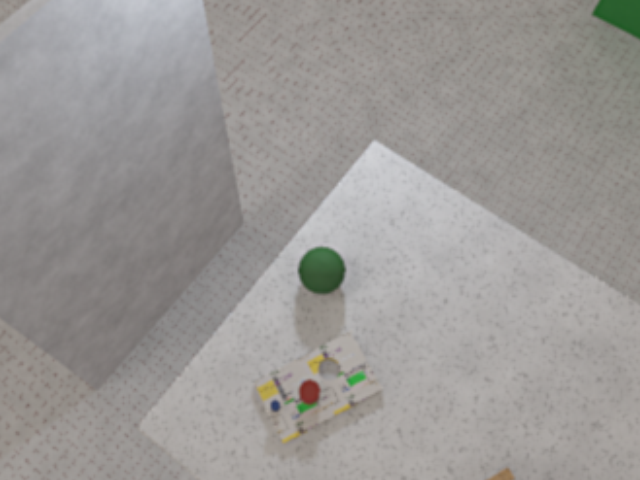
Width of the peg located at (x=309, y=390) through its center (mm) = 28 millimetres
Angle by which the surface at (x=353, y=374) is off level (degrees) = 0 deg
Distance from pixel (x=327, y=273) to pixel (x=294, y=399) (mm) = 170 millimetres
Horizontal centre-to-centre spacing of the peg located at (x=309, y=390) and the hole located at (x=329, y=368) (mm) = 42 millimetres
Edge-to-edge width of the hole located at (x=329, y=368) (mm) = 30 millimetres
